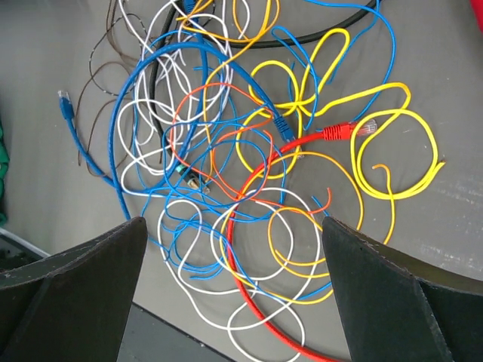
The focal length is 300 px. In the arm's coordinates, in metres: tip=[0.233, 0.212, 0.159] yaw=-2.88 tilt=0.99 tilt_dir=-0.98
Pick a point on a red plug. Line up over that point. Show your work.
Red plug: at (337, 132)
Where the gripper would land: (302, 210)
Error right in the picture ~ 0.034 m
Error up in the picture ~ 0.069 m
Picture right, in the arm's axes = (cos(yaw), sin(yaw)) = (cos(-2.88), sin(-2.88)) = (-0.966, -0.259)
Picture up, in the arm's axes = (-sin(yaw), cos(yaw)) = (0.259, -0.966)
Move = error right * picture right + error up * picture up = 0.034 * (-0.966, -0.259) + 0.069 * (0.259, -0.966) = (-0.015, -0.075) m
Goal = tip + move = (0.233, 0.212) + (-0.015, -0.075) = (0.218, 0.137) m
Length of the move = sqrt((-0.015)**2 + (-0.075)**2) = 0.076 m
Lined up before the move (within 0.02 m)? 0.076 >= 0.02, so no
